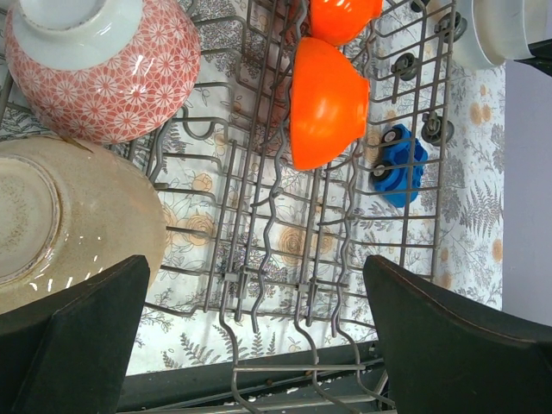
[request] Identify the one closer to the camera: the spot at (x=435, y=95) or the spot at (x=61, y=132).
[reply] The spot at (x=61, y=132)
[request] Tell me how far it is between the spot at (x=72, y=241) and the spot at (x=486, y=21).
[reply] Approximately 21.3 inches
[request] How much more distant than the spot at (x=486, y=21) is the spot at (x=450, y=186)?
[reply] Approximately 3.5 inches
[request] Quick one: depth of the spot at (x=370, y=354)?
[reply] Approximately 17.6 inches
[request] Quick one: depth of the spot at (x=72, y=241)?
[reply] Approximately 6.5 inches
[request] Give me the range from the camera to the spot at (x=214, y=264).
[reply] Approximately 12.4 inches
